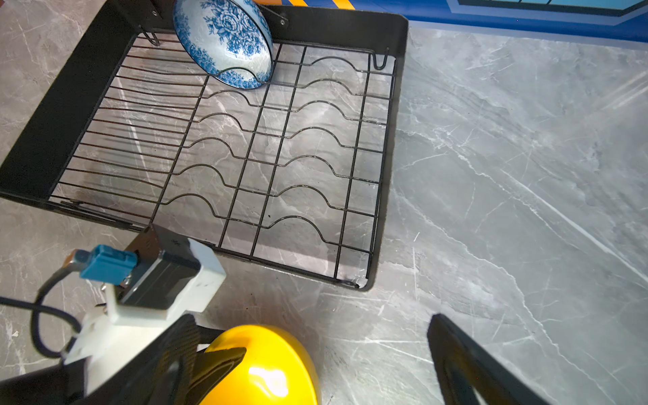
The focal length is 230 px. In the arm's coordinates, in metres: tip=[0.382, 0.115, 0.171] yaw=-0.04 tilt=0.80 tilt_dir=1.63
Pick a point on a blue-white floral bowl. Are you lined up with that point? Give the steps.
Blue-white floral bowl: at (221, 28)
Spot straight below the gripper: (328, 296)
Gap right in the image ~ -0.131 m
Gap up in the image ~ 0.308 m
Image right, in the arm's axes = (cos(yaw), sin(yaw)) = (cos(-0.04), sin(-0.04)) = (0.999, -0.040)
Image up, in the arm's axes = (-sin(yaw), cos(yaw)) = (0.040, 0.999)
Move = gap right * image right + gap up * image up = -0.131 * (0.999, -0.040) + 0.308 * (0.040, 0.999) = (-0.119, 0.313) m
Target = tip + move = (0.382, 0.115) + (-0.119, 0.313) = (0.263, 0.428) m
Length of the move = sqrt((-0.119)**2 + 0.313**2) = 0.335 m
Lined up (within 0.02 m)? 0.335 >= 0.02, so no
